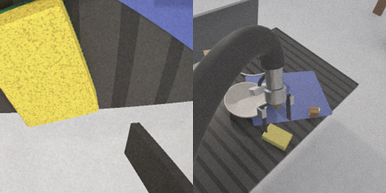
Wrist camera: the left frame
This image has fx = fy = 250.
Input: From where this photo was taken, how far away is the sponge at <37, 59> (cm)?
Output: Maybe 15.2cm.
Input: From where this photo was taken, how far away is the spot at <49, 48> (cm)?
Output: Maybe 14.7cm.
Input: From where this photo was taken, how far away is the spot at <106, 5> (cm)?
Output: Maybe 16.3cm.
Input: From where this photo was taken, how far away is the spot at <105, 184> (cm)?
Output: Maybe 229.0cm.
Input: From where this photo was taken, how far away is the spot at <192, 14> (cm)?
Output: Maybe 17.6cm.
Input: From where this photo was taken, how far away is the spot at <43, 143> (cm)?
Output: Maybe 166.7cm.
